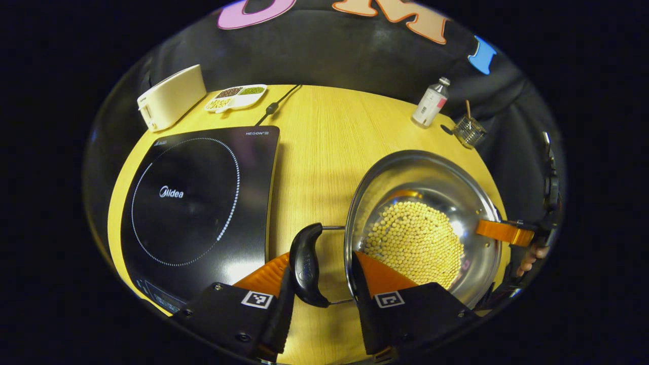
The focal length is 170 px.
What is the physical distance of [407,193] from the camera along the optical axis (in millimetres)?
216

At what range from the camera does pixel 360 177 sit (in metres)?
0.243

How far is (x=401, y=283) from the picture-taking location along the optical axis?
7.6cm

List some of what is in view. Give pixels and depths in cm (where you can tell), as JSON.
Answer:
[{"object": "black induction cooktop", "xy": [197, 203], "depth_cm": 13.7}, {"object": "power cord", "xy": [271, 109]}, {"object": "cream box", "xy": [170, 96]}, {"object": "steel pot", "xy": [423, 223], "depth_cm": 20.6}, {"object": "wooden table", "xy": [324, 142], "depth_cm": 27.6}]

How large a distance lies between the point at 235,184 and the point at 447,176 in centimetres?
28.2

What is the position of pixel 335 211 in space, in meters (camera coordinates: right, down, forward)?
(0.015, 0.040, 0.208)

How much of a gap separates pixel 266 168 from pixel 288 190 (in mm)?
54

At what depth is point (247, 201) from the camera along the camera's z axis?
150mm

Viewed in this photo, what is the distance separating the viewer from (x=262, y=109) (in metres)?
0.313

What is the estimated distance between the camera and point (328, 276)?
0.161 meters

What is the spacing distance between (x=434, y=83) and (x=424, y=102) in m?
0.198

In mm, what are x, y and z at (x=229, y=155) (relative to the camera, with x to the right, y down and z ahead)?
(-120, -42, 176)

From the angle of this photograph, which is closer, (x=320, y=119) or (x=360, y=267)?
(x=360, y=267)

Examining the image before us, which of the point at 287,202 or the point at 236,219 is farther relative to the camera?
the point at 287,202

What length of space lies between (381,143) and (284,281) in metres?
0.302

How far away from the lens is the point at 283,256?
12.7 cm

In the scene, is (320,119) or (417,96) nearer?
(320,119)

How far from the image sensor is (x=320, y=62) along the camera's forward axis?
0.337m
